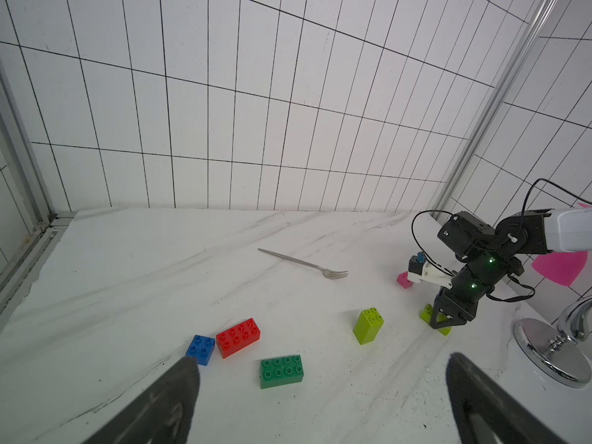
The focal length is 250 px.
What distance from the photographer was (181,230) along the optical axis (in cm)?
58.2

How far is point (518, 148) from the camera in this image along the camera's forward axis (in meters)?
0.727

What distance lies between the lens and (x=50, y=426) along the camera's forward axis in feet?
0.989

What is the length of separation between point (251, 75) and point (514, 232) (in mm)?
588

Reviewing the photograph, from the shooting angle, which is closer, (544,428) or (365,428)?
(544,428)

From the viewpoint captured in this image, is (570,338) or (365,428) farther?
(570,338)

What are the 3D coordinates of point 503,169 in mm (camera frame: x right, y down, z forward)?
(685, -163, 768)

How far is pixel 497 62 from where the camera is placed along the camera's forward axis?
0.725m

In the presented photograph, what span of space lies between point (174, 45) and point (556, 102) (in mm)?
980

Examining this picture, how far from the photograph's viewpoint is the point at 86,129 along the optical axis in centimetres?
55.5

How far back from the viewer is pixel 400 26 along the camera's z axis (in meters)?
0.602

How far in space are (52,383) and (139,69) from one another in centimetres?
50.5

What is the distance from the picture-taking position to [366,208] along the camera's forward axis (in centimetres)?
89.9

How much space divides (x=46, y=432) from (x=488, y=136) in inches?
46.76

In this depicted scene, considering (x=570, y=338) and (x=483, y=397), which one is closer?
(x=483, y=397)

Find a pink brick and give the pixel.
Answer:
(404, 279)

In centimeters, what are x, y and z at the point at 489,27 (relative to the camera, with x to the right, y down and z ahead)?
(54.8, -51.7, 66.1)

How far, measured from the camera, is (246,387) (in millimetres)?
364
